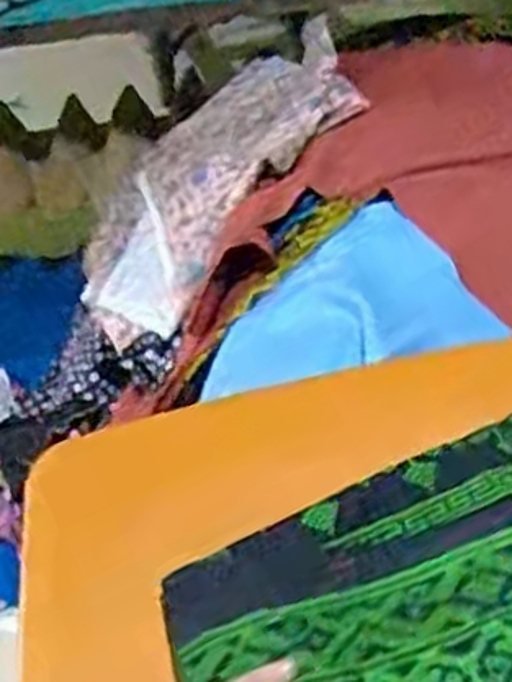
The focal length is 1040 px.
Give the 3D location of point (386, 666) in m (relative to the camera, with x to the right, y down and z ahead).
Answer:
(0.066, 0.161, 0.528)

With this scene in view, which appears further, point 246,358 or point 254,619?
point 246,358

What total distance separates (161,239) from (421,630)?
76.6cm

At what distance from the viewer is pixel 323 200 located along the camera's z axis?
96.7 cm

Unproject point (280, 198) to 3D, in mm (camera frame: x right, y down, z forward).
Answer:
(24, -136, 982)

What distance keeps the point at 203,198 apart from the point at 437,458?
2.132ft

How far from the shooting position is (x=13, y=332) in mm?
1575

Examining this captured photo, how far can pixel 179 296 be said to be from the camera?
1091 mm

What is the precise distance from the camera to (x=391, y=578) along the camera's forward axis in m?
0.55

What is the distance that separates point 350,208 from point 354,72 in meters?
0.36

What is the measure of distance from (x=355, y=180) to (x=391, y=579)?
1.639 ft

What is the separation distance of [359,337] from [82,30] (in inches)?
22.50

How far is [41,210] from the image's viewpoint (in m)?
1.55

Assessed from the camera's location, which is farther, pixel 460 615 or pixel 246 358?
pixel 246 358

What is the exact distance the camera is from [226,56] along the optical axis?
6.415 feet

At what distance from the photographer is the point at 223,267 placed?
97.3 centimetres

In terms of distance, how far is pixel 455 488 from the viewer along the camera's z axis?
0.57 meters

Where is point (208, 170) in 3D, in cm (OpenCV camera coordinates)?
(-5.2, -19.2, 116.9)

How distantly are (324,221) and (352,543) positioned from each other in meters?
0.44

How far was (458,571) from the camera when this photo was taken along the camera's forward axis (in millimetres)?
546
